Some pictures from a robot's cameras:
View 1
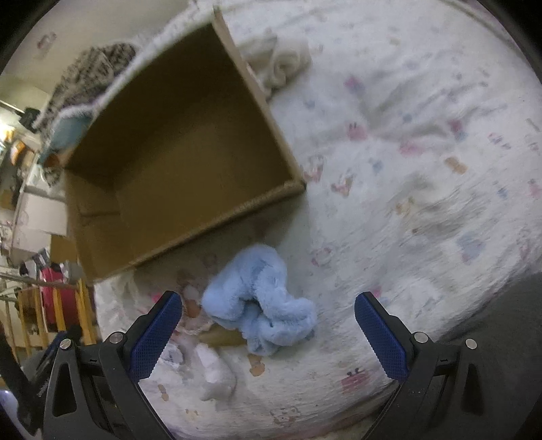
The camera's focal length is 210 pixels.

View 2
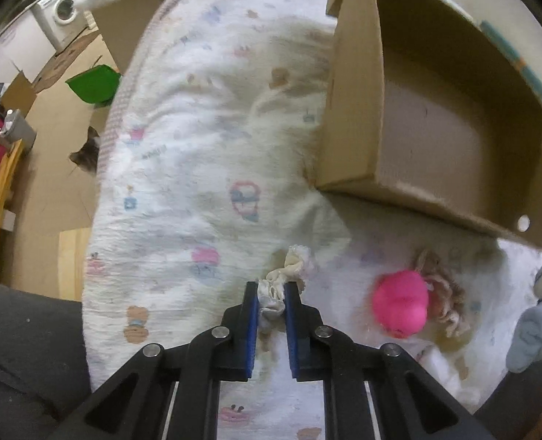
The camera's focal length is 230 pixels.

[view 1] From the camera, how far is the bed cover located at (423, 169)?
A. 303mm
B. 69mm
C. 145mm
C
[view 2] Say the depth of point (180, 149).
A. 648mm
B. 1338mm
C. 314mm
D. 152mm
D
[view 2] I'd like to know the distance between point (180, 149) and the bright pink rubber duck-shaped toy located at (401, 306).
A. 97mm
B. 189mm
B
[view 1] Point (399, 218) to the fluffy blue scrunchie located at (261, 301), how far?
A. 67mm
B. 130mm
B
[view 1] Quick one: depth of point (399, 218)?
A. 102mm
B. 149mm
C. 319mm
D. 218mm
B
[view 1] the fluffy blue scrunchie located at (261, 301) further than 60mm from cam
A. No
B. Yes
B
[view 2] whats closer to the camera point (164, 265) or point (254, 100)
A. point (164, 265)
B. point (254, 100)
A
